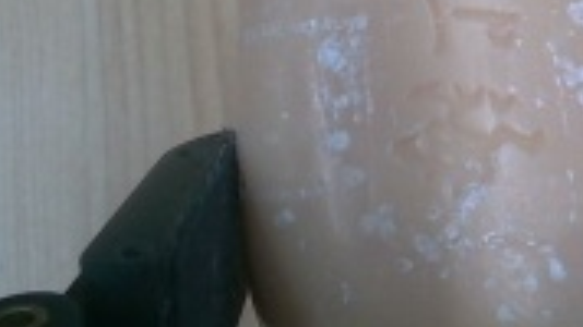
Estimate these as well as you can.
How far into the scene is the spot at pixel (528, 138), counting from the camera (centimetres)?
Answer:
roughly 7.3 centimetres
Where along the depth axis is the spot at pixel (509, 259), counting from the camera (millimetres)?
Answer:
roughly 72 millimetres
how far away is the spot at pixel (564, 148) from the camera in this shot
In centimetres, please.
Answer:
roughly 7.3 centimetres
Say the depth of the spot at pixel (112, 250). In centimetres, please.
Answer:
roughly 7.0 centimetres
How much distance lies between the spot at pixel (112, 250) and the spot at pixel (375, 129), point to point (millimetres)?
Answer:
roughly 29 millimetres
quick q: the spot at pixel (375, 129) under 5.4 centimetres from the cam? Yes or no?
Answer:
no
